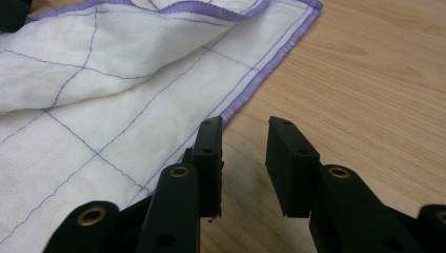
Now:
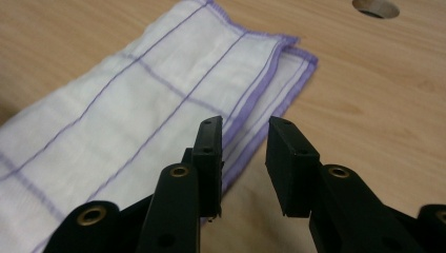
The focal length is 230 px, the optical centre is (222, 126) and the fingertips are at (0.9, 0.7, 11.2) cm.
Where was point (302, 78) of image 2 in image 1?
[306, 21]
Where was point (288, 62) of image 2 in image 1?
[292, 7]
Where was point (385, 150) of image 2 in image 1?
[388, 85]
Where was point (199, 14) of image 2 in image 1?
out of view
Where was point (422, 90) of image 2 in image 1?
[427, 33]
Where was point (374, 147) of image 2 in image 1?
[378, 82]
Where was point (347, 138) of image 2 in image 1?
[351, 75]
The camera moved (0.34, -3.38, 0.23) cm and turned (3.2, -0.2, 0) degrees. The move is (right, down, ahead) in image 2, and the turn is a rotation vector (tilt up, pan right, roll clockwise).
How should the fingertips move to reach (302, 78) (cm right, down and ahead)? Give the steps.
Match in image 1: (306, 21)
Lens distortion: small
Corrected for the turn = (306, 21) rotated by (-3.2, 0.2, 0) degrees = (305, 36)
Disparity in y = 36 - 78 = -42 px
Pixels from centre = 36 - 126 = -90 px
Depth = (focal length * move down - pixels from centre * move ahead) / disparity = (230 * (-3.38) - (-90) * 0.23) / (-42) = (-777.4 - (-20.7)) / (-42) = -756.7 / (-42) = 18.0 cm
Right of the camera = (x - centre x) * depth / focal length = (302 - 222) * 18.0 / 230 = 6.3 cm
Down from the camera = (y - centre y) * depth / focal length = (78 - 126) * 18.0 / 230 = -3.8 cm
From the fingertips = (right, down, depth) - fingertips = (6.3, -3.8, 18.0) - (0.9, 0.7, 11.2) = (5.4, -4.5, 6.8) cm
Between the fingers? no
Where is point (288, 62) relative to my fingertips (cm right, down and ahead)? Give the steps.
Match in image 1: (292, 7)
Lens distortion: small
Corrected for the turn = (292, 7) rotated by (-3.2, 0.2, 0) degrees = (291, 23)
Disparity in y = 23 - 62 = -39 px
Pixels from centre = 23 - 126 = -103 px
Depth = (focal length * move down - pixels from centre * move ahead) / disparity = (230 * (-3.38) - (-103) * 0.23) / (-39) = (-777.4 - (-23.69)) / (-39) = -753.71 / (-39) = 19.3 cm
Right of the camera = (x - centre x) * depth / focal length = (288 - 222) * 19.3 / 230 = 5.5 cm
Down from the camera = (y - centre y) * depth / focal length = (62 - 126) * 19.3 / 230 = -5.4 cm
From the fingertips = (right, down, depth) - fingertips = (5.5, -5.4, 19.3) - (0.9, 0.7, 11.2) = (4.6, -6.1, 8.1) cm
Between the fingers? no
